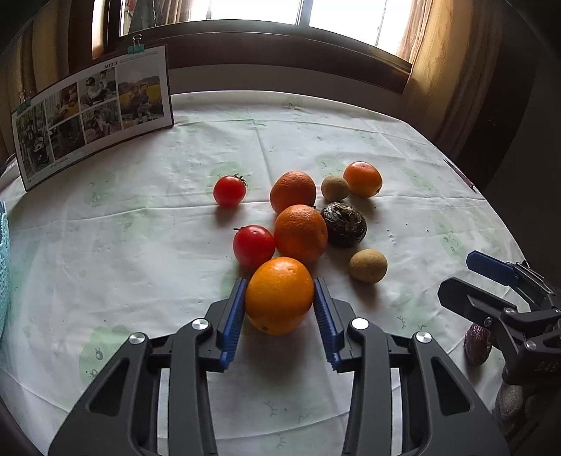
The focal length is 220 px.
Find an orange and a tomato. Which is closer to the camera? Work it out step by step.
Orange: pixel (279, 293), depth: about 10.2 cm
Tomato: pixel (254, 242), depth: about 13.3 cm
Compare the depths: 10.2 < 13.3
Answer: orange
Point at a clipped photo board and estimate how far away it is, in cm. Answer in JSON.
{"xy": [119, 99], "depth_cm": 20.7}
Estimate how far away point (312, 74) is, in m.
0.573
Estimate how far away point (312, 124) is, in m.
0.329
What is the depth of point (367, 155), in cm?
28.7
